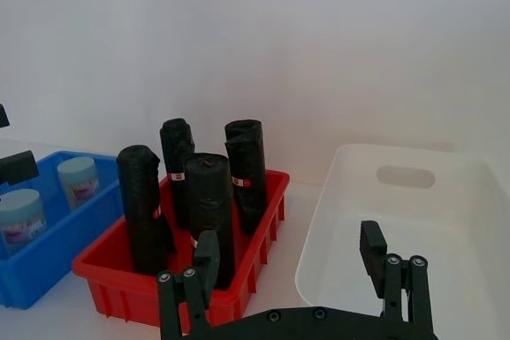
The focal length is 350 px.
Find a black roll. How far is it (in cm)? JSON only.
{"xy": [150, 233], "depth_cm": 38.9}
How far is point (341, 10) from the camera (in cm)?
49.6
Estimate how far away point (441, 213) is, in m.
0.489
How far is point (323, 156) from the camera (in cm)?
59.3
